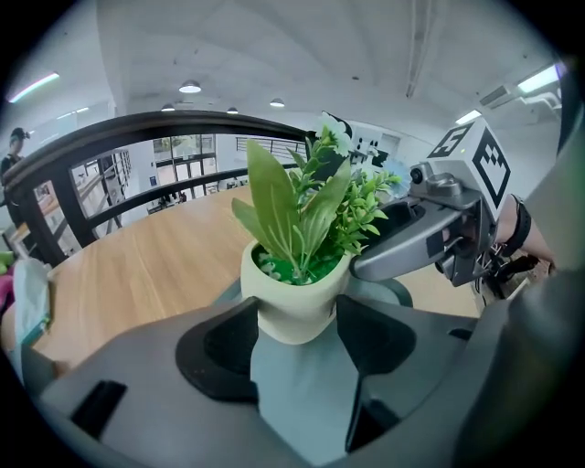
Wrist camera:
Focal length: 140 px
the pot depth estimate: 3.1 inches
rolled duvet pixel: not in frame
